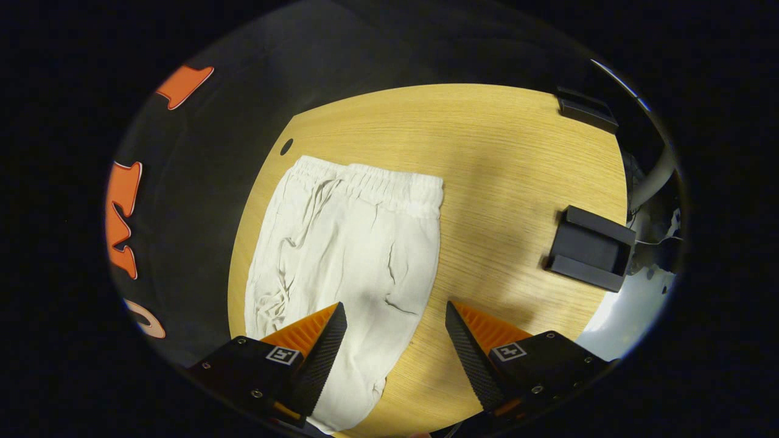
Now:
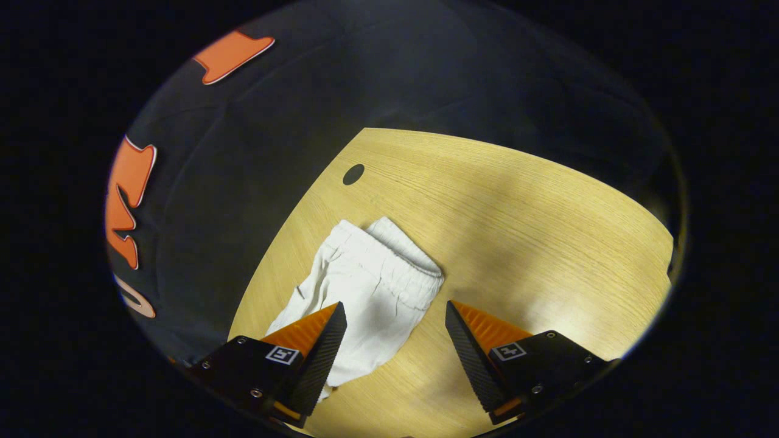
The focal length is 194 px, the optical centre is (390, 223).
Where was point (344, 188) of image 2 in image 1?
[283, 157]
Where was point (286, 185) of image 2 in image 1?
[243, 172]
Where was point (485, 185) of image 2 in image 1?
[362, 117]
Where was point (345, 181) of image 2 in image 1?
[282, 152]
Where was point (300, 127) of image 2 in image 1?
[245, 127]
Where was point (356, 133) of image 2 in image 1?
[288, 121]
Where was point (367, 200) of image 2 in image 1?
[297, 157]
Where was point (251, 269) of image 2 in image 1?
[230, 253]
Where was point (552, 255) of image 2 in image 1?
[404, 132]
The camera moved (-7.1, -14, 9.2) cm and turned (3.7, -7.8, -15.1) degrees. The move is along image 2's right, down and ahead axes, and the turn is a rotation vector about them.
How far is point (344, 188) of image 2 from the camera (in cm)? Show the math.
Match in image 1: (283, 157)
Lens distortion: too large to triangulate
Estimated depth ≈ 37.1 cm
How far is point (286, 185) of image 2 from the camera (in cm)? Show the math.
Match in image 1: (243, 172)
Lens distortion: too large to triangulate
Estimated depth ≈ 42.5 cm
